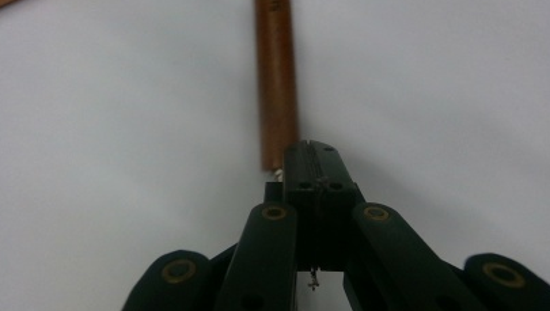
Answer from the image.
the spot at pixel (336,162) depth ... 93 millimetres
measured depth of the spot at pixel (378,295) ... 68 millimetres
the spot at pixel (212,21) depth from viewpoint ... 139 millimetres
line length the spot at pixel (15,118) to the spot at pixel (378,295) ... 149 millimetres
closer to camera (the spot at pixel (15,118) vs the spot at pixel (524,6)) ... the spot at pixel (15,118)
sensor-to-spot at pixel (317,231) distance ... 80 millimetres
